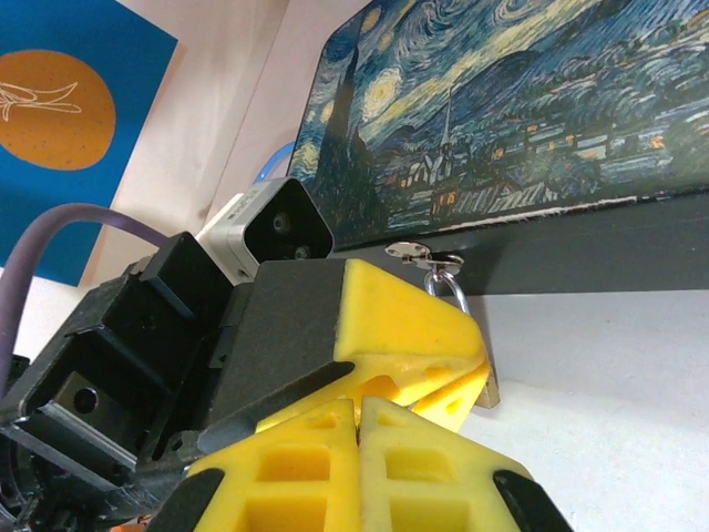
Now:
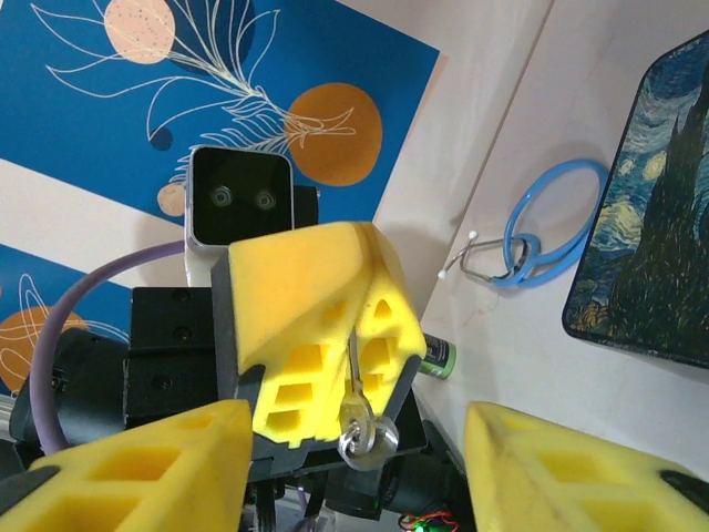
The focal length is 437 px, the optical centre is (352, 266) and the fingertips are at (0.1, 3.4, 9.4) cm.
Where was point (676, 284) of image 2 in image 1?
[336, 194]
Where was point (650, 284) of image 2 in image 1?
[322, 199]
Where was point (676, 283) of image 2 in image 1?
[336, 193]
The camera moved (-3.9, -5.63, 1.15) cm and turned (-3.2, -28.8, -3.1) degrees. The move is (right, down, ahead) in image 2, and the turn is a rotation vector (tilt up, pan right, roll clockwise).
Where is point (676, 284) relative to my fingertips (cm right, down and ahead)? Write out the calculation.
Same point in image 1: (336, 194)
Lens distortion: small
Without the rotation = (336, 194) rotated by (3.2, 28.8, 3.1) degrees = (579, 163)
Shift in y = 163 - 284 = -121 px
Pixels from centre = 163 - 266 = -103 px
Depth = (focal length * move down - pixels from centre * move ahead) / shift = (437 * (-5.63) - (-103) * 1.15) / (-121) = (-2460.31 - (-118.45)) / (-121) = -2341.86 / (-121) = 19.4 cm
Right of the camera ≈ 14.6 cm
Down from the camera ≈ 0.8 cm
From the fingertips = (right, down, depth) - fingertips = (14.6, 0.8, 19.4) - (0.1, 3.4, 9.4) = (14.5, -2.6, 10.0) cm
Between the fingers? no
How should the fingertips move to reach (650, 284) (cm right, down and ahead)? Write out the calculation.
Same point in image 1: (322, 199)
Lens distortion: small
Without the rotation = (322, 199) rotated by (3.2, 28.8, 3.1) degrees = (561, 170)
Shift in y = 170 - 284 = -114 px
Pixels from centre = 170 - 266 = -96 px
Depth = (focal length * move down - pixels from centre * move ahead) / shift = (437 * (-5.63) - (-96) * 1.15) / (-114) = (-2460.31 - (-110.4)) / (-114) = -2349.91 / (-114) = 20.6 cm
Right of the camera ≈ 14.3 cm
Down from the camera ≈ 0.9 cm
From the fingertips = (right, down, depth) - fingertips = (14.3, 0.9, 20.6) - (0.1, 3.4, 9.4) = (14.2, -2.5, 11.2) cm
Between the fingers? no
